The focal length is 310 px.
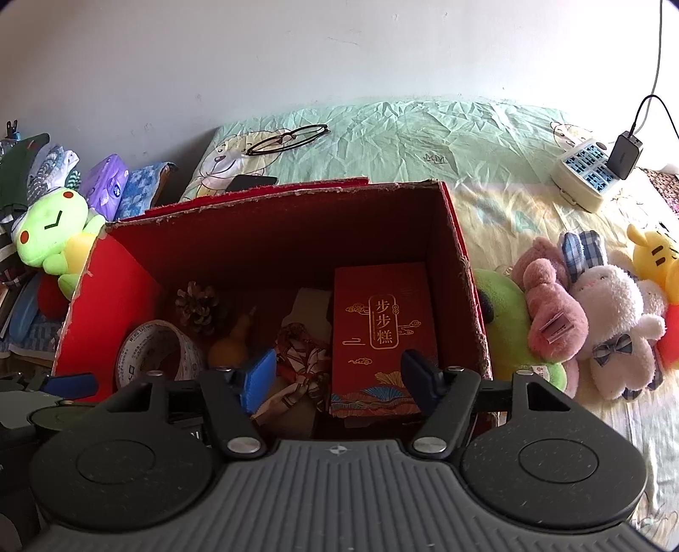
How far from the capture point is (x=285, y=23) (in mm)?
389

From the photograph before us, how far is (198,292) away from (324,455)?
10.70 inches

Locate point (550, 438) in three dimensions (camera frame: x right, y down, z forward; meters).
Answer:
(0.045, 0.035, 0.051)

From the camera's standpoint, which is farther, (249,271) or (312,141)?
(312,141)

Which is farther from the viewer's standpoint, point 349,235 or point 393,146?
point 393,146

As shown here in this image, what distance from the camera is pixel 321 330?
257 mm

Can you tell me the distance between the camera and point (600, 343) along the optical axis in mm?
192

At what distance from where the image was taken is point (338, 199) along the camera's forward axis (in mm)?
218

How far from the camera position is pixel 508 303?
0.204 m

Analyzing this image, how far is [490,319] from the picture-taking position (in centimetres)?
19.7

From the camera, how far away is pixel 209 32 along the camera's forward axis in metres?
0.387

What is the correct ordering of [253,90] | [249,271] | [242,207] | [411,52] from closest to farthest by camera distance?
[242,207] → [249,271] → [411,52] → [253,90]

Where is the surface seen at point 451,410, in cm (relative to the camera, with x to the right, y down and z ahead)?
(2.7, 3.2, 6.9)

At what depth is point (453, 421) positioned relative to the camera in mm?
64

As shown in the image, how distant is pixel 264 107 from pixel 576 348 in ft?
1.960

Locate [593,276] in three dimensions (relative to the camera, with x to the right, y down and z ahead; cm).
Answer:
(21.8, 0.0, 21.0)

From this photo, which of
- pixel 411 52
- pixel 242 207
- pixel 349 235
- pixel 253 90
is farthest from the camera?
pixel 253 90

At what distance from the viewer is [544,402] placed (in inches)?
2.82

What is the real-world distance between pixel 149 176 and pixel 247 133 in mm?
207

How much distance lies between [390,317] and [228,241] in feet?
0.480

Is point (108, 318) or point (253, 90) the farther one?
point (253, 90)

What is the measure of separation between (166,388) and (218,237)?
19.0 cm

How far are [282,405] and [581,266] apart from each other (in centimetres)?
28.6
